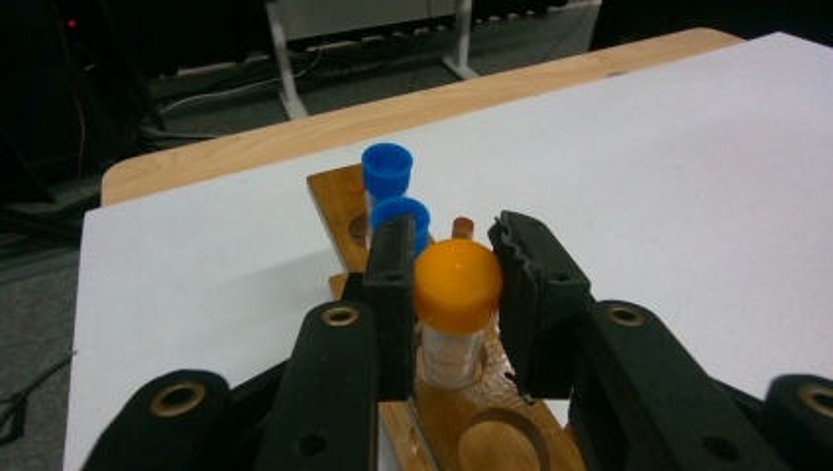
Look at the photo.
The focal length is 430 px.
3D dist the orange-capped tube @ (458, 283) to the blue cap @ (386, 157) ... 6 cm
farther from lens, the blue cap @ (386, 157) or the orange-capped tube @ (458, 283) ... The blue cap
